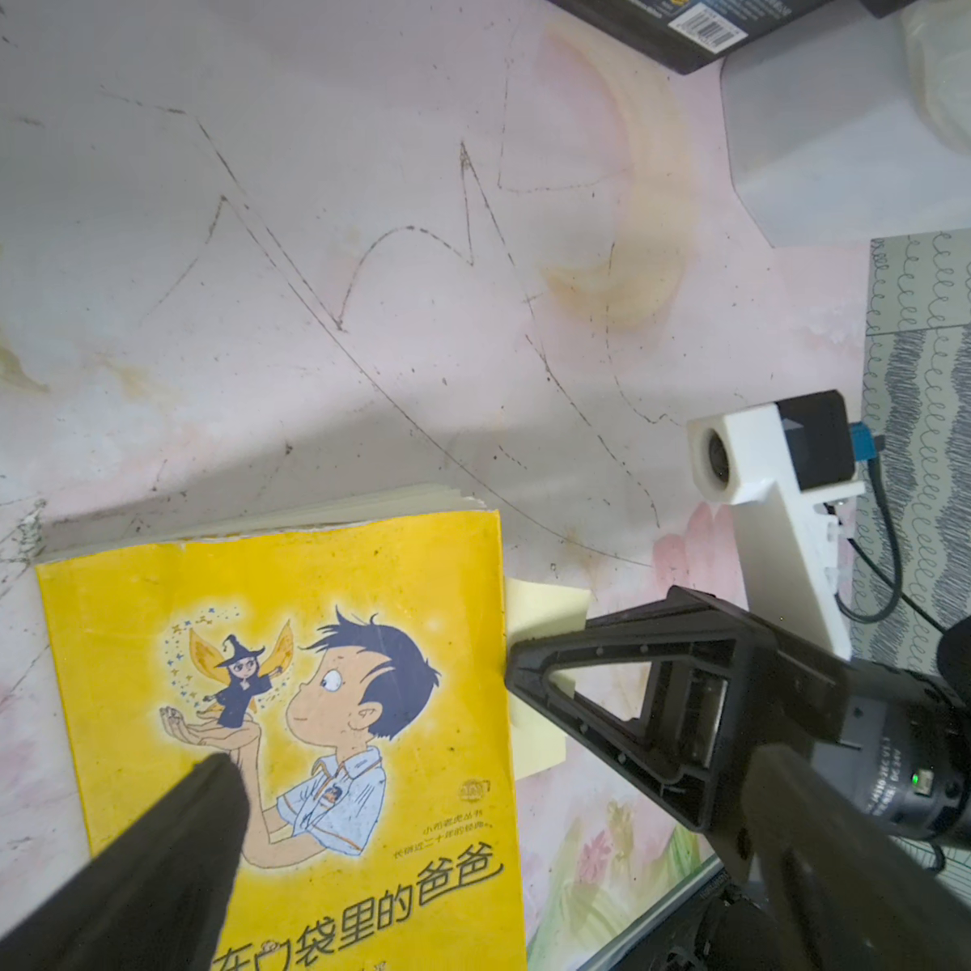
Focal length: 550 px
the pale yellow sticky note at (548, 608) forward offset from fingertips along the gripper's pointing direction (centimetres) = 11.0
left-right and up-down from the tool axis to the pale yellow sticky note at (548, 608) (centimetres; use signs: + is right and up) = [+1.9, -5.6]
